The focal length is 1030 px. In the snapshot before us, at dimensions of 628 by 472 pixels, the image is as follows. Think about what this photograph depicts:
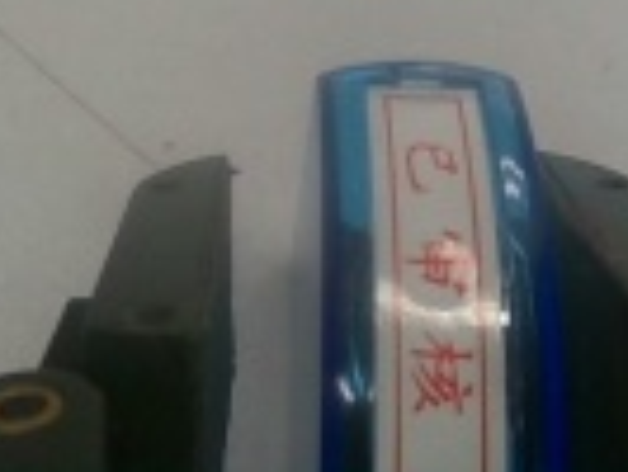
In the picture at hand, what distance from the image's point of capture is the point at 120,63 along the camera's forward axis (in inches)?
6.22

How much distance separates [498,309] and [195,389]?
25 millimetres

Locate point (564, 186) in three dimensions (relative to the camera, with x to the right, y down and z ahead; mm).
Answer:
(23, -5, 95)

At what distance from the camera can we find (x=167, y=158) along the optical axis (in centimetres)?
15.2

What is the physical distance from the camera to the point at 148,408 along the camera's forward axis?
74 millimetres

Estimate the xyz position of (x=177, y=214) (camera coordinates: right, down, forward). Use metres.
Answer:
(-0.012, -0.002, 0.093)

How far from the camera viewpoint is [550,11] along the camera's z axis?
6.49 inches

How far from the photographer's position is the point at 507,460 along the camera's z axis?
0.081 meters

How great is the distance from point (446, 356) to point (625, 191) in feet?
0.076

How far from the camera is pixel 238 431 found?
0.448 ft

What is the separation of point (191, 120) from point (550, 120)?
0.179 ft

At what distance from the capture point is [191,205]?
0.095 m

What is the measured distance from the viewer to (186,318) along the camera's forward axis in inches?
2.98
